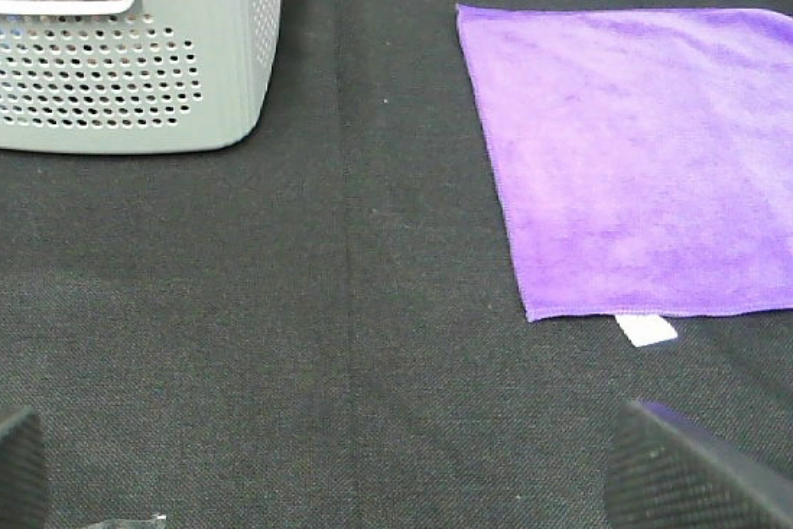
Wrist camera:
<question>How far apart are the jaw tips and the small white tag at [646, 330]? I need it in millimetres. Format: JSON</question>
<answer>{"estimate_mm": 362}</answer>
